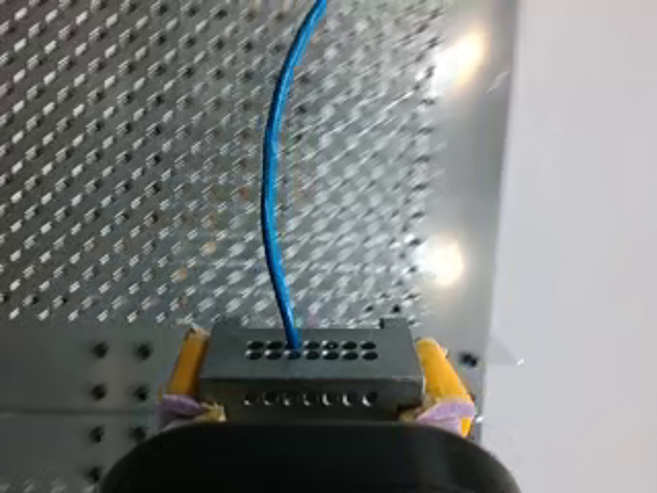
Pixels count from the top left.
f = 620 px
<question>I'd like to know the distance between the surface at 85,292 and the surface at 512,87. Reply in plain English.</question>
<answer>The actual distance between the surface at 85,292 and the surface at 512,87 is close to 33.9 centimeters.</answer>
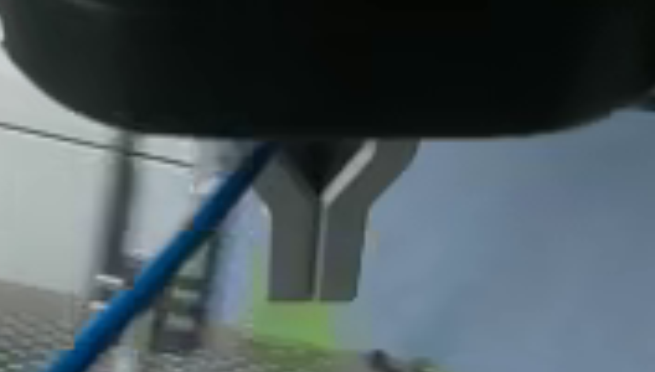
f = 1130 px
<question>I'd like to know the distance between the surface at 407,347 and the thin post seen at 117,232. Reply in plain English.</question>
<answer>The actual distance between the surface at 407,347 and the thin post seen at 117,232 is close to 66.7 centimeters.</answer>
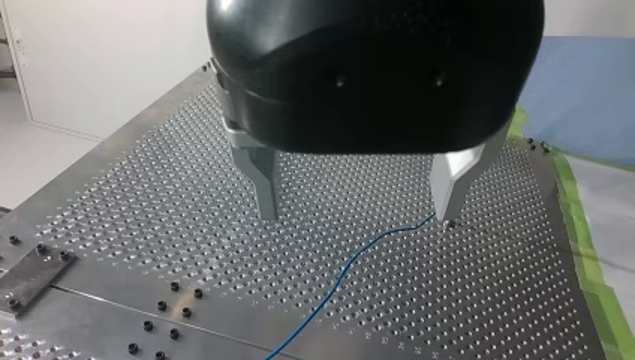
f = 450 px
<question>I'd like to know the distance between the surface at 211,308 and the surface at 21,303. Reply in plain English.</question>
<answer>The actual distance between the surface at 211,308 and the surface at 21,303 is close to 19.9 centimeters.</answer>
